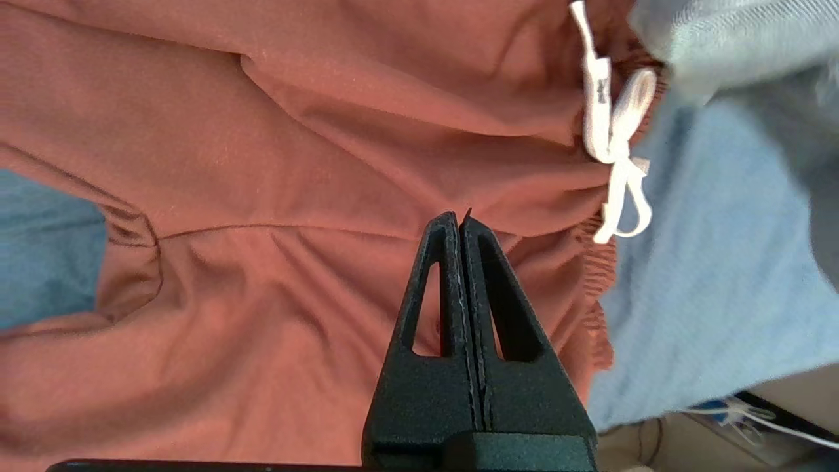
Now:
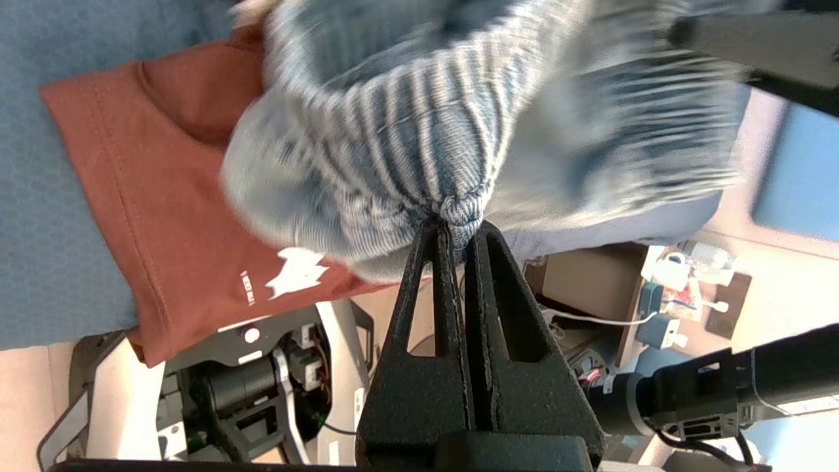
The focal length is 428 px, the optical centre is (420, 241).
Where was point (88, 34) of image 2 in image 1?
out of view
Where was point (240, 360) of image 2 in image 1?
out of view
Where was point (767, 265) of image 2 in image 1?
out of view
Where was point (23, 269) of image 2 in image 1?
out of view
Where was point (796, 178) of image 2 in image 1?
out of view
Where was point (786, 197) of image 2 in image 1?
out of view
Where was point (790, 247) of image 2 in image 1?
out of view
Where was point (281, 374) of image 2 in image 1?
out of view
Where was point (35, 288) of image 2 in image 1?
out of view
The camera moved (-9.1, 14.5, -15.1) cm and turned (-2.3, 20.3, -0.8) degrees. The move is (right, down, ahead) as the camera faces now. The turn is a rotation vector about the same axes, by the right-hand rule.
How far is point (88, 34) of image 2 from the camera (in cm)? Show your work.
In image 1: out of view, so can't triangulate
Depth by eye ~ 24.9 cm
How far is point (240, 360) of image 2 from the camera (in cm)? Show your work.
In image 1: out of view, so can't triangulate
Depth by eye ~ 77.8 cm
